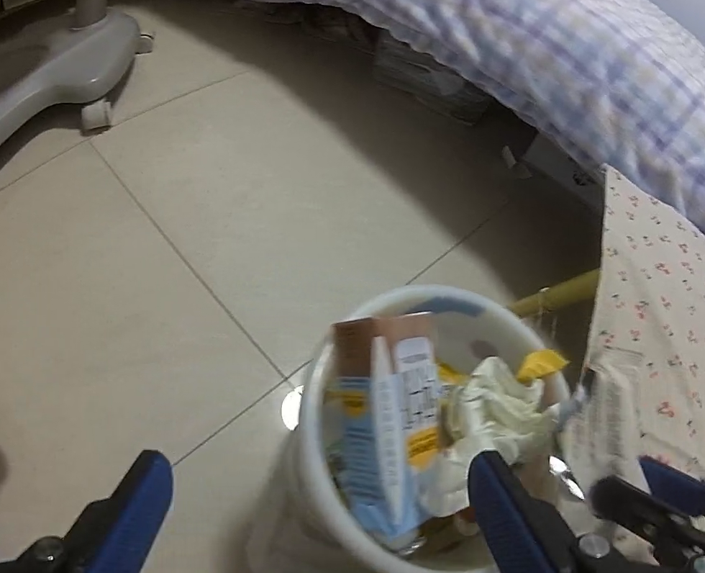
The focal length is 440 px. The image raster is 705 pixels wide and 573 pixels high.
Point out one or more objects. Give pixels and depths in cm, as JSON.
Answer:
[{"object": "wrapper", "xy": [603, 408], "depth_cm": 18.2}, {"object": "white trash bin", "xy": [337, 523], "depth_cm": 19.3}, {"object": "milk carton", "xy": [384, 415], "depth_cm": 21.1}, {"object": "checked purple quilt", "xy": [517, 34], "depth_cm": 51.8}, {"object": "crumpled white tissue", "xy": [496, 415], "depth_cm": 21.9}]

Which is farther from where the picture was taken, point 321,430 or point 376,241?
point 376,241

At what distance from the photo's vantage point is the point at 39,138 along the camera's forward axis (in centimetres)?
66.7

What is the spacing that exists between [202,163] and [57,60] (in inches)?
15.70

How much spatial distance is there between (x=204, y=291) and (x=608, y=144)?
581 mm

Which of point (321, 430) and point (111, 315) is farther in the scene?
point (111, 315)

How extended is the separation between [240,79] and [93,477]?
2.624 feet

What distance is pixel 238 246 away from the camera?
0.631 metres

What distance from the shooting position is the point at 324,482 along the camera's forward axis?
0.661ft

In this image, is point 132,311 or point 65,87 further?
point 65,87

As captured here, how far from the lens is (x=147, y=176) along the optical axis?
667 millimetres

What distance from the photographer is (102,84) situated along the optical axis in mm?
668

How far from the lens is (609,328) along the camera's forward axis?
0.307 meters

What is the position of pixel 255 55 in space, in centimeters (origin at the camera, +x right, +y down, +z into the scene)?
(-21.2, -54.4, 91.7)

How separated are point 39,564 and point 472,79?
70.7cm

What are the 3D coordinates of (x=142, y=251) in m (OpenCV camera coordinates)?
(-0.301, -0.057, 0.591)

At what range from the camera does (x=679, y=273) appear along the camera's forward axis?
36.0 cm

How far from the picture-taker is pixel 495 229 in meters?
0.777
